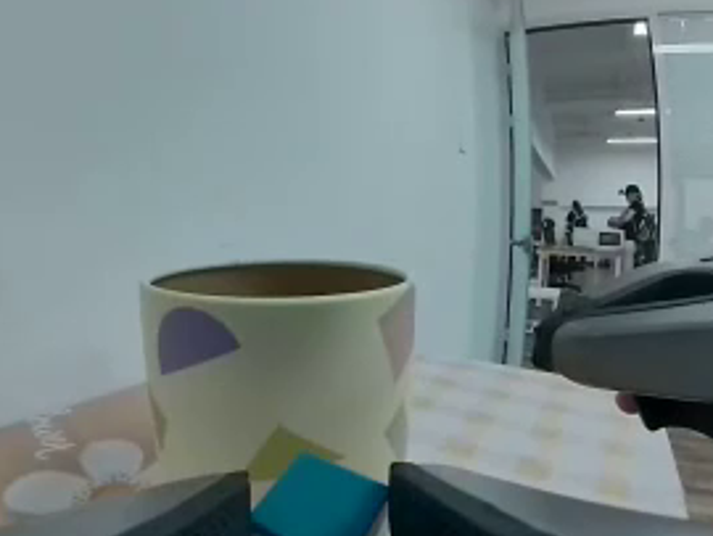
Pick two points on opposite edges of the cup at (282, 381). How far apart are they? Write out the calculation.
True size: about 14.2 cm
Opposite edges: (149, 381), (407, 381)
Size in pixels = 407 - 149 = 258 px
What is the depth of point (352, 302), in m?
0.189
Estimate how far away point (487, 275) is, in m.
2.040
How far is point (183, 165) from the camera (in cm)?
54.6
